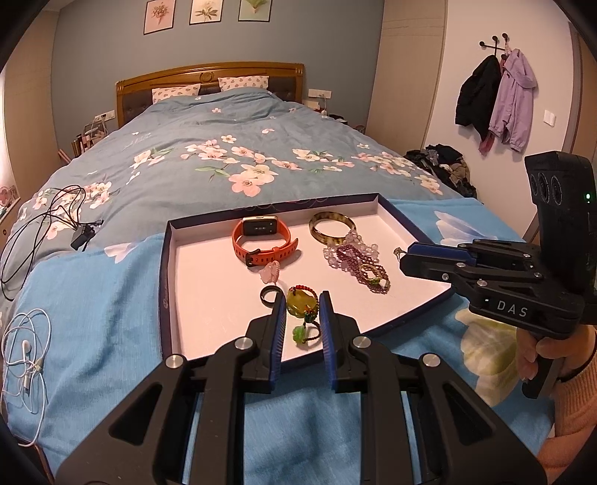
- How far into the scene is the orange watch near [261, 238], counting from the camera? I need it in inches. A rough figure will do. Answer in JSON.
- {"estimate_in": 11}
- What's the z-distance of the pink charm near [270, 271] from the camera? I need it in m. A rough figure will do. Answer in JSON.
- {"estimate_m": 0.22}
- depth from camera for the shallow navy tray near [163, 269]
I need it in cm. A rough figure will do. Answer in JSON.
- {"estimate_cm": 18}
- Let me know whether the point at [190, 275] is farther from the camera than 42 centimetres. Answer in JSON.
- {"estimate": false}
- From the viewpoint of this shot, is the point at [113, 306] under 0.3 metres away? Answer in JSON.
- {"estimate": true}
